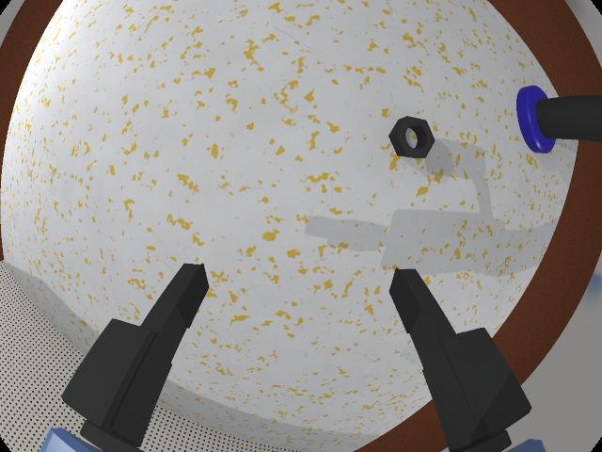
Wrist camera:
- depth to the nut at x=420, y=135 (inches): 6.5
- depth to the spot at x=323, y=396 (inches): 9.8
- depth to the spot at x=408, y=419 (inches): 57.9
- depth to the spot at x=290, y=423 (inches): 10.6
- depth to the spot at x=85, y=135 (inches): 6.0
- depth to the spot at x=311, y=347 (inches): 8.8
